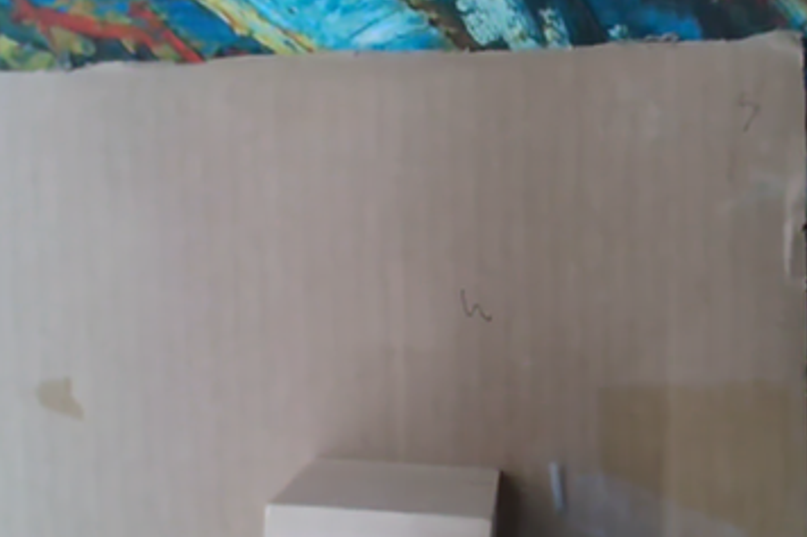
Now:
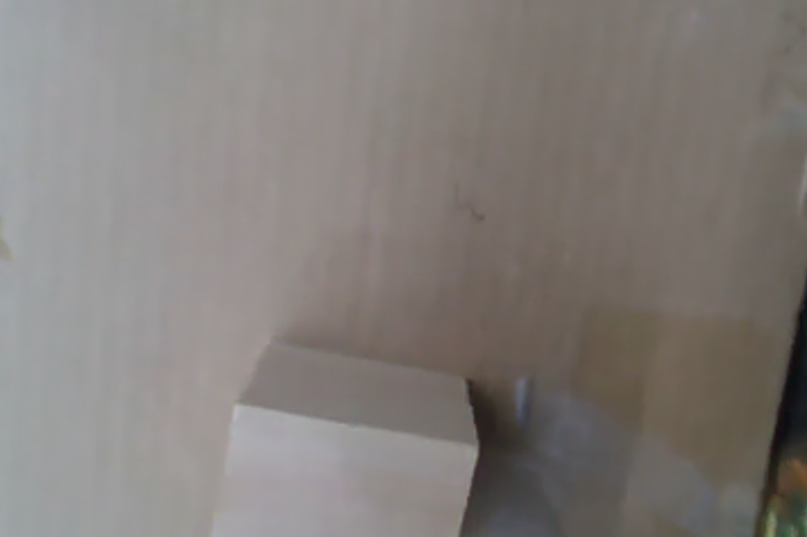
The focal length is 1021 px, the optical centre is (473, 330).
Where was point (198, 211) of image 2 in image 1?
[239, 351]
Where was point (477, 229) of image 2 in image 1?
[489, 331]
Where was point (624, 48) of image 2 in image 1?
[597, 150]
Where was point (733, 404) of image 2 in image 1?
[761, 463]
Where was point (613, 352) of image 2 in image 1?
[635, 427]
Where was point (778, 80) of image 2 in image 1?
[743, 155]
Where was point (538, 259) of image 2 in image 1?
[550, 350]
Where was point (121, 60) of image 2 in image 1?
[160, 229]
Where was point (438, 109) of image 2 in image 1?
[439, 229]
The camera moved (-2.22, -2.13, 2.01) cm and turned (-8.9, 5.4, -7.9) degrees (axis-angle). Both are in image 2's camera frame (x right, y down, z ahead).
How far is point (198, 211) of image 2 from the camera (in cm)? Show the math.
Match in image 1: (239, 351)
Lens distortion: small
With the camera's turn undone = (239, 351) rotated by (8.9, -5.4, 7.9) degrees = (142, 150)
Parallax in y = 150 - 211 = -61 px
Pixels from centre = 150 - 330 = -180 px
Depth = (focal length · move down - pixels from centre · move ahead) / parallax = (1021 · (-2.13) - (-180) · 2.01) / (-61) = (-2174.73 - (-361.8)) / (-61) = -1812.93 / (-61) = 29.7 cm
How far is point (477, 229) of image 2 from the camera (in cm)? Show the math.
Match in image 1: (489, 331)
Lens distortion: small
With the camera's turn undone = (489, 331) rotated by (8.9, -5.4, 7.9) degrees = (403, 167)
Parallax in x = 403 - 477 = -74 px
Pixels from centre = 403 - 473 = -70 px
Depth = (focal length · move right - pixels from centre · move ahead) / parallax = (1021 · (-2.22) - (-70) · 2.01) / (-74) = (-2266.62 - (-140.7)) / (-74) = -2125.92 / (-74) = 28.7 cm
